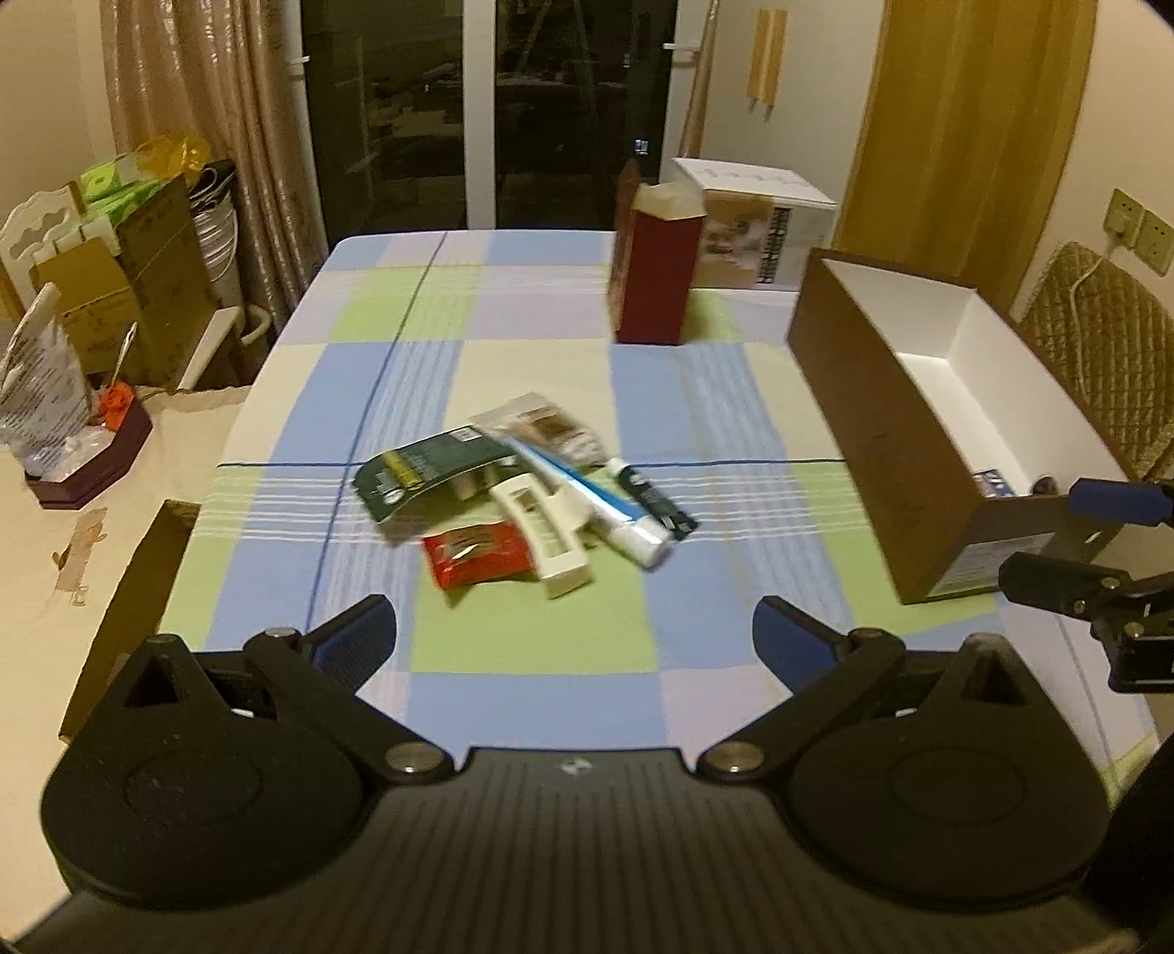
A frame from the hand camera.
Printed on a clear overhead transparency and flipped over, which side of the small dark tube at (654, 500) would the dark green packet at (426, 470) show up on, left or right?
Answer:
Right.
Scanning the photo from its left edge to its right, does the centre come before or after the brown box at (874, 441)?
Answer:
Before.
